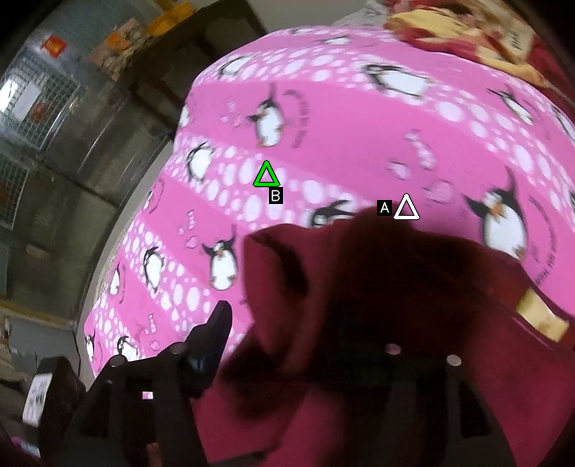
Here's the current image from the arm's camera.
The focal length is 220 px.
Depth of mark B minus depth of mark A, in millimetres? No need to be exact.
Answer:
Looks like 66 millimeters.
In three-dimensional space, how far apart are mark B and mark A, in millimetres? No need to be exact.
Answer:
Roughly 116 millimeters in a straight line.
